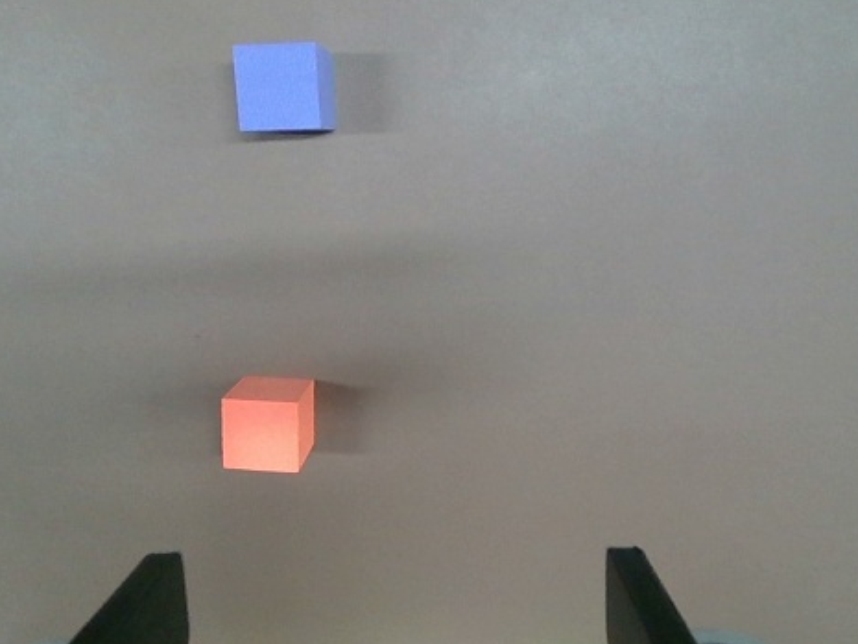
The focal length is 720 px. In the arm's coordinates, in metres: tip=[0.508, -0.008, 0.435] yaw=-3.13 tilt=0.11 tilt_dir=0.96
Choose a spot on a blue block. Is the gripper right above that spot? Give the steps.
Blue block: at (281, 78)
Where the gripper would land: (459, 265)
Error right in the picture ≈ -0.124 m
Error up in the picture ≈ 0.144 m
Picture right, in the arm's axes = (cos(yaw), sin(yaw)) = (cos(-3.13), sin(-3.13)) = (-1.000, -0.012)
Picture up, in the arm's axes = (-sin(yaw), cos(yaw)) = (0.012, -1.000)
Move = error right × picture right + error up × picture up = -0.124 × (-1.000, -0.012) + 0.144 × (0.012, -1.000) = (0.126, -0.143) m
Target = tip + move = (0.508, -0.008) + (0.126, -0.143) = (0.634, -0.151) m
Distance to move = √(0.126² + (-0.143)²) = 0.191 m
Lined up (within 0.02 m)? 0.191 ≥ 0.02, so no
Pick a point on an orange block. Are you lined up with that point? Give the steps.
Orange block: at (268, 414)
Where the gripper would land: (459, 265)
Error right in the picture ≈ -0.150 m
Error up in the picture ≈ -0.110 m
Picture right, in the arm's axes = (cos(yaw), sin(yaw)) = (cos(-3.13), sin(-3.13)) = (-1.000, -0.012)
Picture up, in the arm's axes = (-sin(yaw), cos(yaw)) = (0.012, -1.000)
Move = error right × picture right + error up × picture up = -0.150 × (-1.000, -0.012) + (-0.110) × (0.012, -1.000) = (0.149, 0.112) m
Target = tip + move = (0.508, -0.008) + (0.149, 0.112) = (0.657, 0.104) m
Distance to move = √(0.149² + 0.112²) = 0.186 m
Lined up (within 0.02 m)? 0.186 ≥ 0.02, so no
